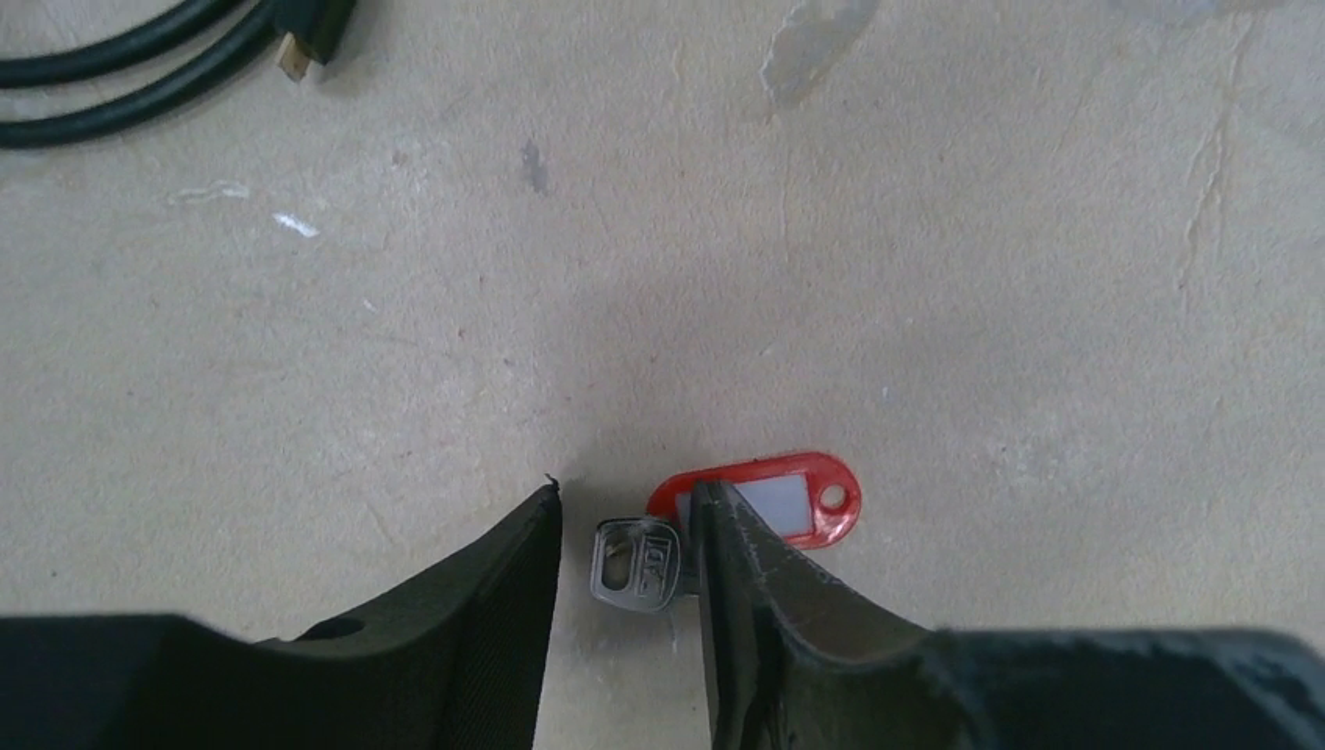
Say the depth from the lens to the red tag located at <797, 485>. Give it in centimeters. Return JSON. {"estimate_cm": 15.2}
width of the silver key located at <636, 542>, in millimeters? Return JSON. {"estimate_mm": 20}
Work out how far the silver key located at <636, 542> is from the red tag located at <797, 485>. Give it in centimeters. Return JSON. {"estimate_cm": 3.9}
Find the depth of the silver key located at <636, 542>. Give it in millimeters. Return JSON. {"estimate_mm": 152}
